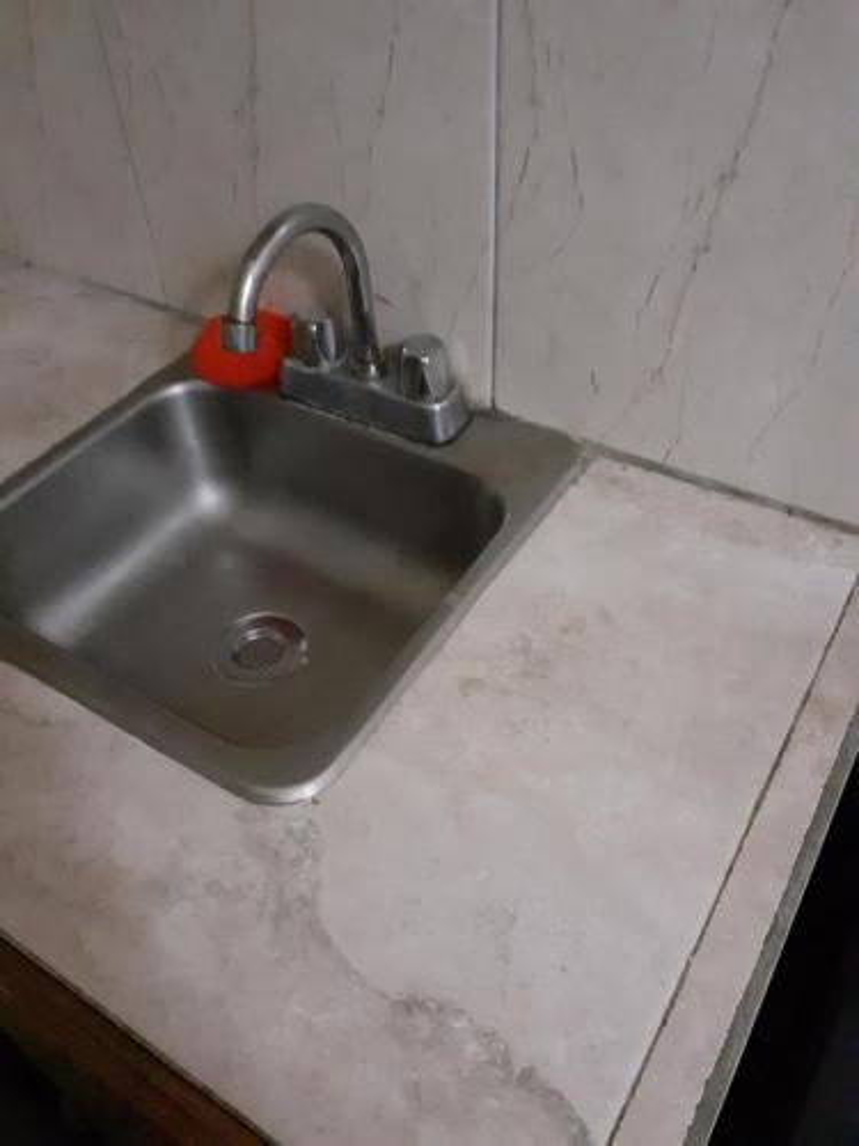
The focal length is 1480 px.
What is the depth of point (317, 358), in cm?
120.2
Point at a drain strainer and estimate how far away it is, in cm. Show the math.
Position in the image: (262, 649)
Opposite edges: (216, 658), (305, 638)
Apparent size = √((305 − 216)² + (658 − 638)²) = 91 px
True size ≈ 7.6 cm
Distance from the camera = focal length × true size / apparent size = 1480 × 7.6 / 91 = 123.6 cm
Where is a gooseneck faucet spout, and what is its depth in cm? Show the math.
Position in the image: (271, 253)
Opposite edges: (248, 248), (374, 322)
Apparent size = √((374 − 248)² + (322 − 248)²) = 146 px
True size ≈ 10.6 cm
Distance from the camera = focal length × true size / apparent size = 1480 × 10.6 / 146 = 107.5 cm
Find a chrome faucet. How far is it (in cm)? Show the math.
Position in the image: (365, 365)
Opposite edges: (250, 246), (447, 441)
Apparent size = √((447 − 250)² + (441 − 246)²) = 277 px
True size ≈ 22.0 cm
Distance from the camera = focal length × true size / apparent size = 1480 × 22.0 / 277 = 117.5 cm
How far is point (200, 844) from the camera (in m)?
0.93
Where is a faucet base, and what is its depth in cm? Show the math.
Position in the image: (376, 402)
Opposite edges: (280, 377), (466, 425)
Apparent size = √((466 − 280)² + (425 − 377)²) = 192 px
True size ≈ 15.4 cm
Distance from the camera = focal length × true size / apparent size = 1480 × 15.4 / 192 = 118.7 cm
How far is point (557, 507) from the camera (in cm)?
113.0
